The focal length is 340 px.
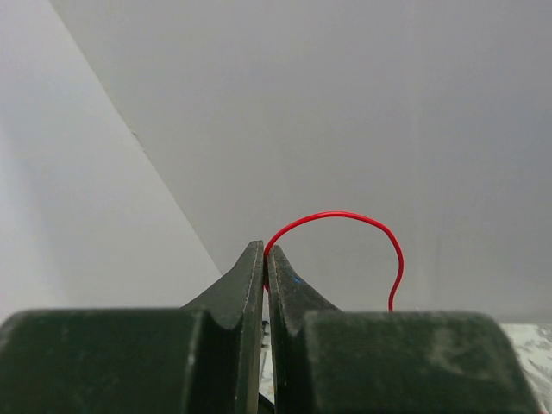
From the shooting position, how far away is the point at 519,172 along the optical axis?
1.446 ft

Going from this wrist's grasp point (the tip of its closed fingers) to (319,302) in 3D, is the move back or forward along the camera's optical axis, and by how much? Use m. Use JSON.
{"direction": "back", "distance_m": 0.066}

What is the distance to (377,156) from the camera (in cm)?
46.4

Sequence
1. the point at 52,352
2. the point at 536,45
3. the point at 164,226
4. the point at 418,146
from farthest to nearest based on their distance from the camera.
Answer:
the point at 164,226 → the point at 418,146 → the point at 536,45 → the point at 52,352

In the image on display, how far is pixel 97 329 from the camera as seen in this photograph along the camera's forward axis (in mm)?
33

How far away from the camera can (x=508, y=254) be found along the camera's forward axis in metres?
0.536

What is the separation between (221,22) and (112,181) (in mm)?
240

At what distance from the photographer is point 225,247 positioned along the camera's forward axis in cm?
64.6

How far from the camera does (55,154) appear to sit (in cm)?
36.9

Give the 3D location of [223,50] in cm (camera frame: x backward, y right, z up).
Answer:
(-40.5, -5.5, 19.2)

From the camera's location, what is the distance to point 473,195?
47.6 centimetres

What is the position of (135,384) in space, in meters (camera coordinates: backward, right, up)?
(-0.030, -0.012, -0.015)

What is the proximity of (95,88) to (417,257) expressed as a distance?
55.3 cm

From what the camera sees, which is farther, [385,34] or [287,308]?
[385,34]

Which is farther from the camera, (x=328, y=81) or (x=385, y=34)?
(x=328, y=81)

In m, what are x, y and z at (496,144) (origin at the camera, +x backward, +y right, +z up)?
(-0.423, 0.287, 0.083)

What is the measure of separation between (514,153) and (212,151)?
0.404 m

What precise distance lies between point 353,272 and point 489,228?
0.764 feet

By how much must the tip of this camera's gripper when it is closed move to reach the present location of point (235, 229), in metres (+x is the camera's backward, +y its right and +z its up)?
(-0.458, -0.058, -0.017)

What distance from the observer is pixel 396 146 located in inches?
17.68

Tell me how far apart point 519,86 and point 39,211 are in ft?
1.767

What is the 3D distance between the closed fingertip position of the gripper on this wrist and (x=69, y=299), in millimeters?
317

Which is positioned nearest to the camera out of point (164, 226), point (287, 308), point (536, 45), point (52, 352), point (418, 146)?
point (52, 352)

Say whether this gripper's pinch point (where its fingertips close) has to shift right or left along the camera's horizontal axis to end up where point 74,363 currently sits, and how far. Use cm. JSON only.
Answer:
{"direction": "left", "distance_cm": 1.6}

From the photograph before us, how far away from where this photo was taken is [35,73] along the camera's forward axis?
359 millimetres

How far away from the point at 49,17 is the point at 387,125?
1.383ft

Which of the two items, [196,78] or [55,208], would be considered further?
[196,78]
